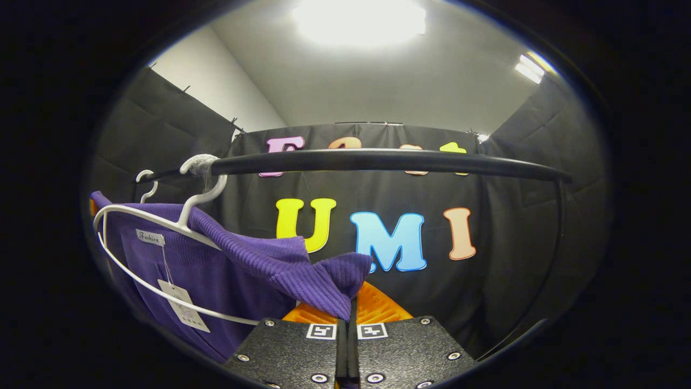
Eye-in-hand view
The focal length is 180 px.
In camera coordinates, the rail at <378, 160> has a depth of 0.12 m.
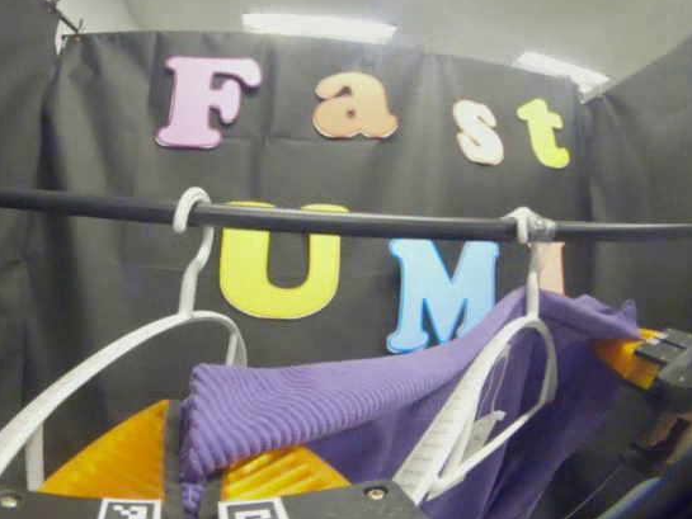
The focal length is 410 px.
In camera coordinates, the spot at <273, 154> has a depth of 1.06 m.
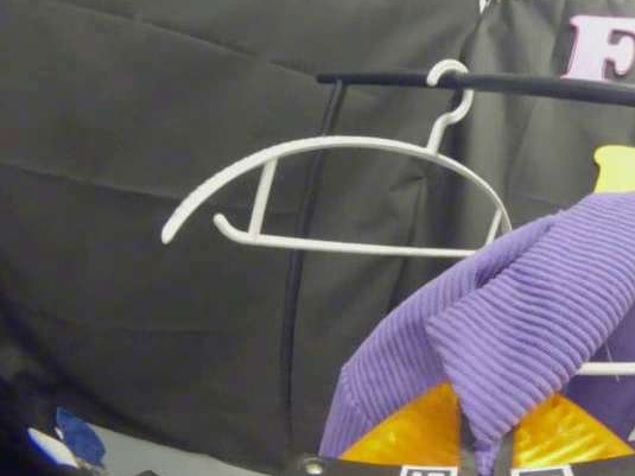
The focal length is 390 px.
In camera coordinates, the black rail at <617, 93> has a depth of 0.19 m.
